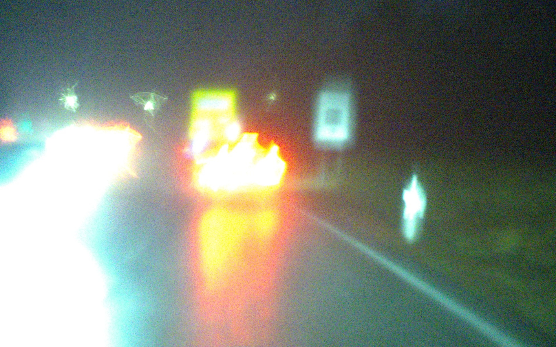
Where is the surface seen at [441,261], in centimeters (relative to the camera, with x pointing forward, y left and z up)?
(1387, -231, -127)

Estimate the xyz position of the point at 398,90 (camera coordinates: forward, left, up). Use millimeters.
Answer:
(35891, -4421, 2841)

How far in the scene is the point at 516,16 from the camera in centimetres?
2530

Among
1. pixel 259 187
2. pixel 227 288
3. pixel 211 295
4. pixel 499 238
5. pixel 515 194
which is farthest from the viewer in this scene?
pixel 259 187

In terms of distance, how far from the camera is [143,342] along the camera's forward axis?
789cm

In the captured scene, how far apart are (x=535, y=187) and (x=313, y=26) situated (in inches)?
570

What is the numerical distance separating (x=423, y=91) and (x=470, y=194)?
34.5 ft

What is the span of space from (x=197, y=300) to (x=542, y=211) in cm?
1275

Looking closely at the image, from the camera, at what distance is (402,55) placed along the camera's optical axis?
35777 mm

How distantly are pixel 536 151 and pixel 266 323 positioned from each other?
18261mm

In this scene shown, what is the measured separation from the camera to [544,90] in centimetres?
2677

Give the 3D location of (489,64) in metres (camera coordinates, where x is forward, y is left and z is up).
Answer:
(27.39, -5.89, 2.89)

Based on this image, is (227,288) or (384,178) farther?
(384,178)

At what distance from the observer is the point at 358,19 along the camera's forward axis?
35612 mm

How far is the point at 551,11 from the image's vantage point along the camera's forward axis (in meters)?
21.1

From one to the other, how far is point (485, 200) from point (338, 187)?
1168cm

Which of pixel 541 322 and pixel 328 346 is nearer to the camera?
pixel 328 346

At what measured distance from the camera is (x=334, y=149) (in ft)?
118

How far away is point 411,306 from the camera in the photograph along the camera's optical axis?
966 cm

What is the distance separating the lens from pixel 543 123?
24.7 m

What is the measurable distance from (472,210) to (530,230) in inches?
241

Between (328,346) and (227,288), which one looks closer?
(328,346)

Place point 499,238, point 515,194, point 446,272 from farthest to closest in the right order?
point 515,194
point 499,238
point 446,272
